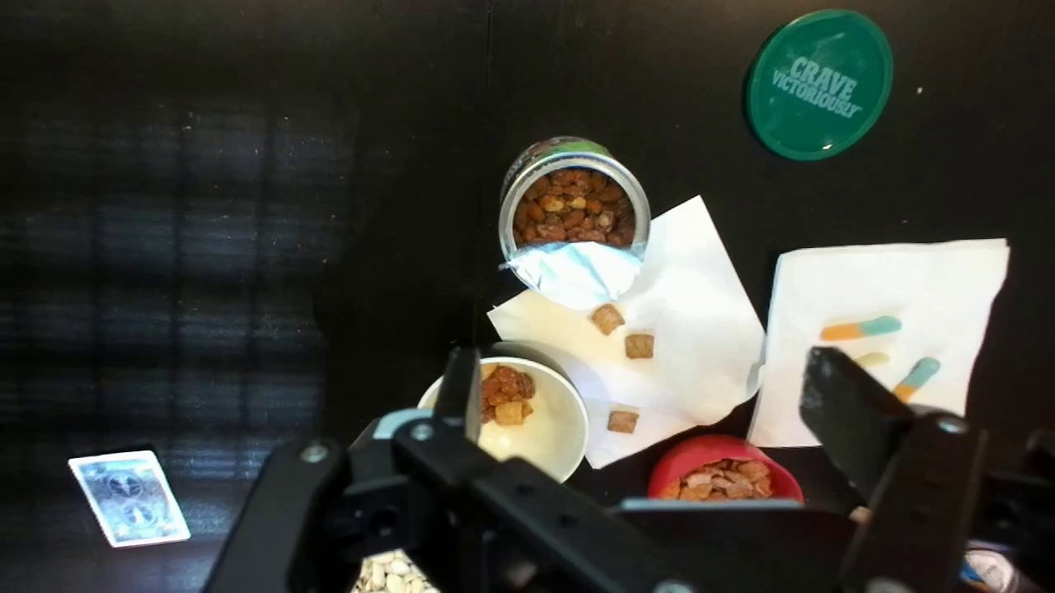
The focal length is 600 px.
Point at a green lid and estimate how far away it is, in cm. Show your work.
Position in the image: (822, 75)
Edges: (749, 85), (890, 85)
Span in the image = 890 - 749 = 141 px
True span: about 8.7 cm
Depth = focal length * true span / span in the image = 600 * 8.7 / 141 = 37.0 cm
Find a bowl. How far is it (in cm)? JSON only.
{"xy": [547, 439], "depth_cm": 43.6}
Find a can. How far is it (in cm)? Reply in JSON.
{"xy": [565, 151], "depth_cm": 33.3}
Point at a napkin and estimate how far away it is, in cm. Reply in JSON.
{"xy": [928, 285], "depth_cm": 43.2}
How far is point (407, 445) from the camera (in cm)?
11.0
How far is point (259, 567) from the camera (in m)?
0.08
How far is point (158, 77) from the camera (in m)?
0.36
